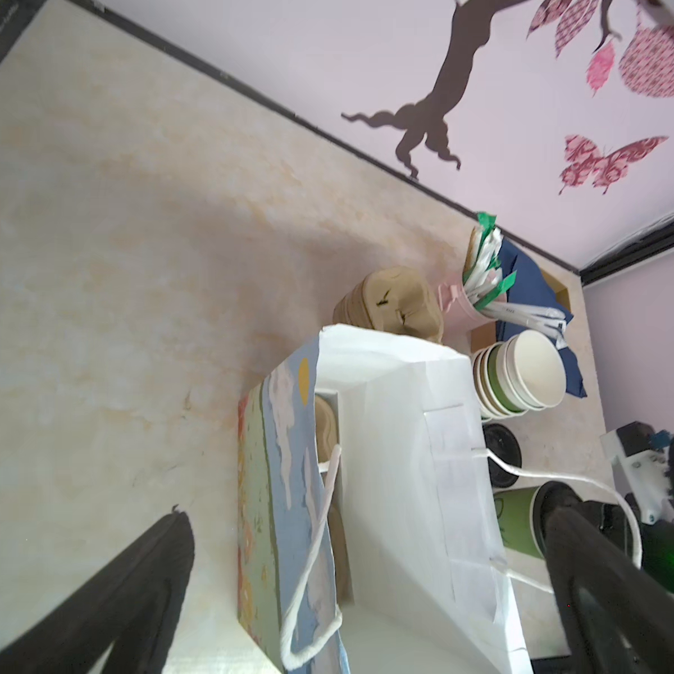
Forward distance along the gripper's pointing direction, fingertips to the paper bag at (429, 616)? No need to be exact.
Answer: Still 11 centimeters.
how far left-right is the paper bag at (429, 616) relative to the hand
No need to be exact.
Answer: It's 5 centimeters to the right.
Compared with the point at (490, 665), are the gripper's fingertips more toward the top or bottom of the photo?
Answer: The gripper's fingertips are closer to the top edge than the point at (490, 665).
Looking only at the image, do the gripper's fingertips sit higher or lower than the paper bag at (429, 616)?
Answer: The gripper's fingertips are higher in the image.
